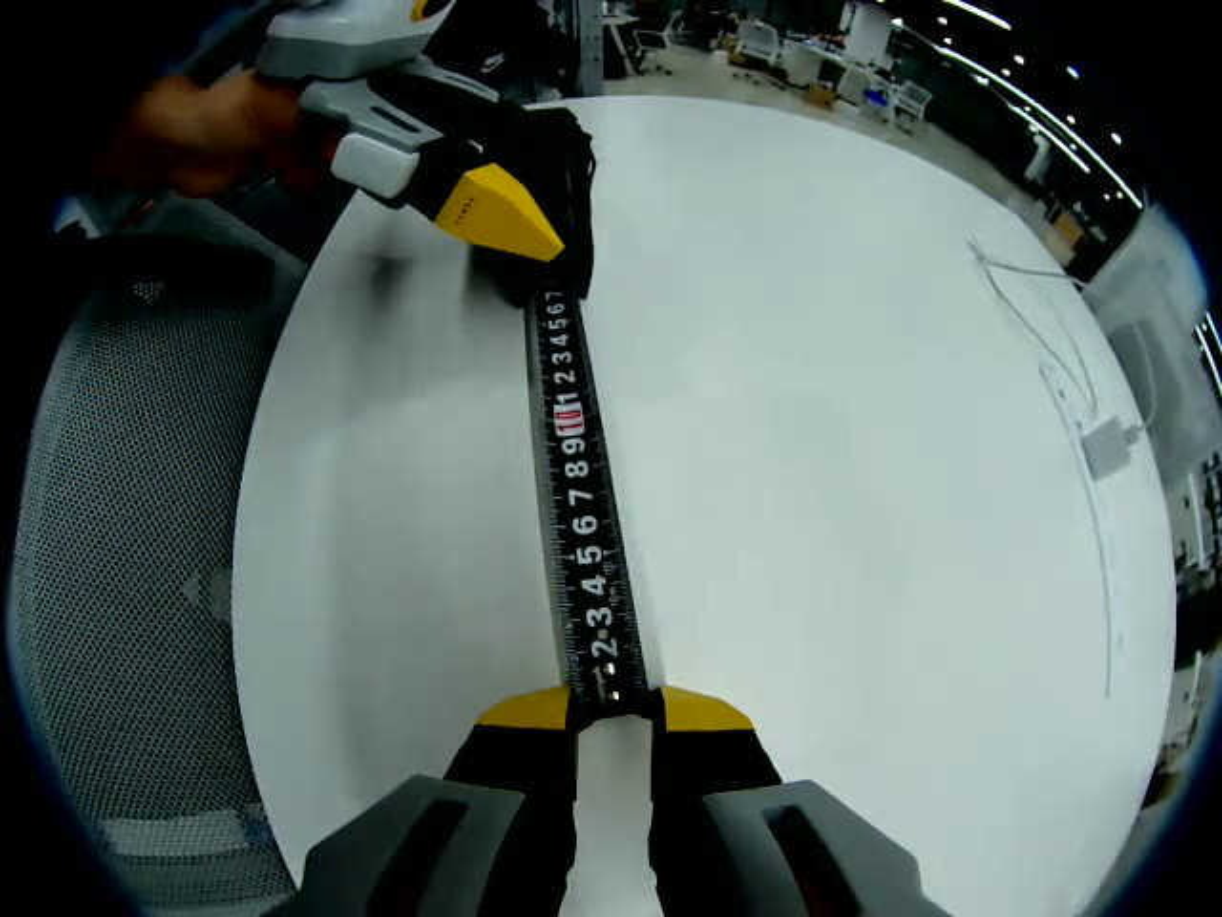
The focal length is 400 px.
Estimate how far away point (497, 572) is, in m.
0.134
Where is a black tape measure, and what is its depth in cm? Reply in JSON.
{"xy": [583, 539], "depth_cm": 12.0}
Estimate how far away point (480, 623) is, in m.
0.129
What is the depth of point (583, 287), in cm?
16.7
